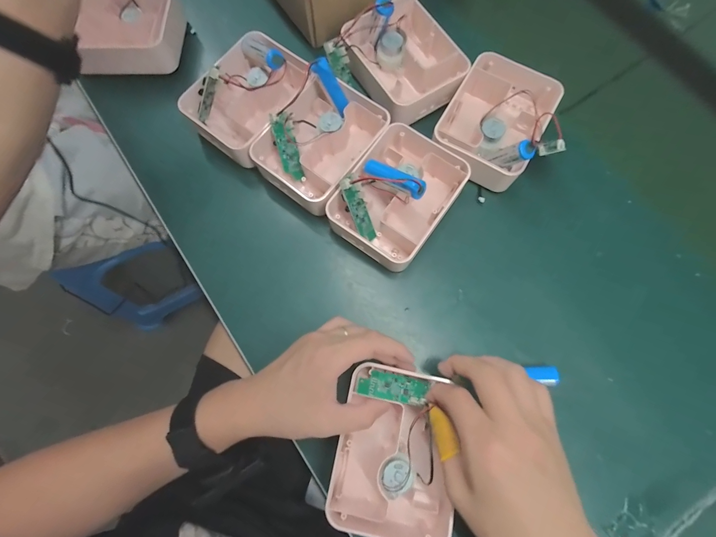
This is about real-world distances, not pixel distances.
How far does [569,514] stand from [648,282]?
10.41 inches

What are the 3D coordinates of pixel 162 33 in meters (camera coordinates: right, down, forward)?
(-0.221, -0.265, 0.406)

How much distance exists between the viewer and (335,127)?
0.375 m

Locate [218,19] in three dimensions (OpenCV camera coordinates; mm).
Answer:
(-212, -378, 547)

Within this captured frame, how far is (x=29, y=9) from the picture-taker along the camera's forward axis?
0.822ft

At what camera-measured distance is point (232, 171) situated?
1.342ft

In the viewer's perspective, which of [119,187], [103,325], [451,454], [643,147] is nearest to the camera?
[451,454]

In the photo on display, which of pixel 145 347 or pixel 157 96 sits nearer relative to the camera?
pixel 157 96

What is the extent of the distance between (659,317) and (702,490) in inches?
6.06

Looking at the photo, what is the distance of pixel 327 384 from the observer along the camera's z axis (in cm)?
28.5

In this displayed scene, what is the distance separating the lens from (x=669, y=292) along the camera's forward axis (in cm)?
36.4

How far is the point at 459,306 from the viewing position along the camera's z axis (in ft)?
1.195

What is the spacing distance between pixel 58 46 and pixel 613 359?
1.816ft

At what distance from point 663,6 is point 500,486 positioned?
647mm

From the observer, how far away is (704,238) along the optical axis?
37.7 centimetres

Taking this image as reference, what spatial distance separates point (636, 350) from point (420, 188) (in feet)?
0.876

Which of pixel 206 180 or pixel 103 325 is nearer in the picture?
pixel 206 180

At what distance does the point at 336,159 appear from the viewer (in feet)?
1.315

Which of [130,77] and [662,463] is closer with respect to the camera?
[662,463]

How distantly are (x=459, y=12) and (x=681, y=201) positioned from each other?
34.4cm

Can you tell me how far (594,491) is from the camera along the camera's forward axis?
0.323 metres

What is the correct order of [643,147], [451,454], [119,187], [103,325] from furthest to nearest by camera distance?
[103,325]
[119,187]
[643,147]
[451,454]

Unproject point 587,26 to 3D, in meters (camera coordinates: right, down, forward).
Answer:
(0.302, -0.318, 0.473)
